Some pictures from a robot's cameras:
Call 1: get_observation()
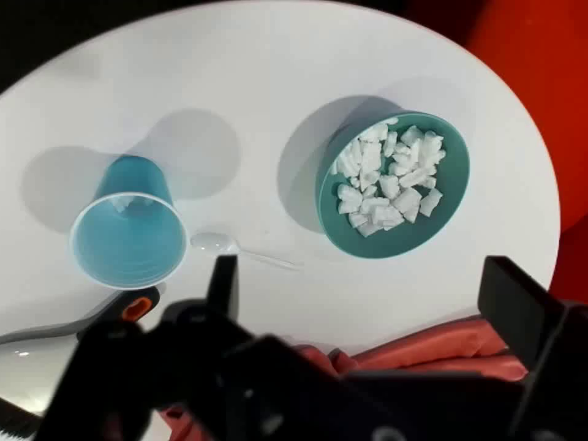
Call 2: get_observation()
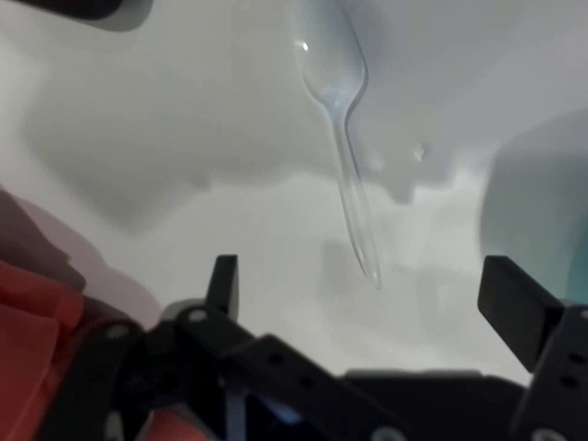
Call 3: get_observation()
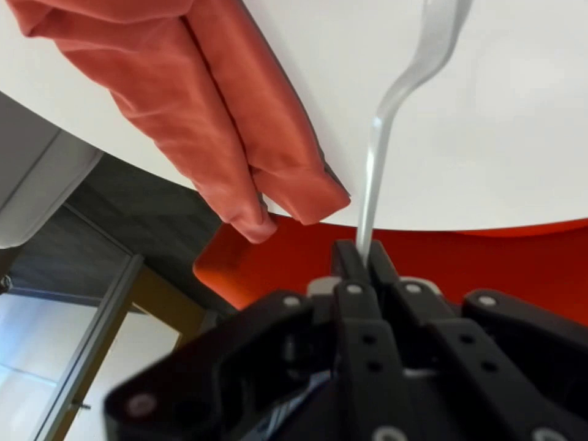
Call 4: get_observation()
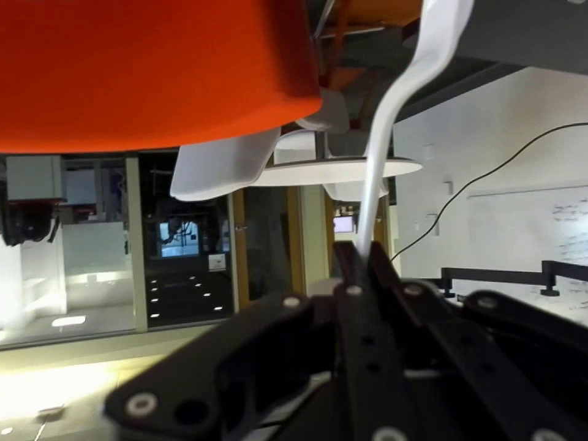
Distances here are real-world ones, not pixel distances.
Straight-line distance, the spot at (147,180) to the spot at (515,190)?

about 359.3 cm

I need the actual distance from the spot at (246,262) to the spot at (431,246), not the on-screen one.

about 225.5 cm

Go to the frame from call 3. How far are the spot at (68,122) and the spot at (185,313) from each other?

about 359.7 cm

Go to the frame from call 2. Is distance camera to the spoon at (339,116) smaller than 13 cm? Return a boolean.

false

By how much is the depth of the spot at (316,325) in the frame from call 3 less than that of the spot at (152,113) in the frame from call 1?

30.8 cm

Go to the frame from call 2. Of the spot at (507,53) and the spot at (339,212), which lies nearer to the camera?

the spot at (507,53)

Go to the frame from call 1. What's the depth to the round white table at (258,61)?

about 43.3 cm

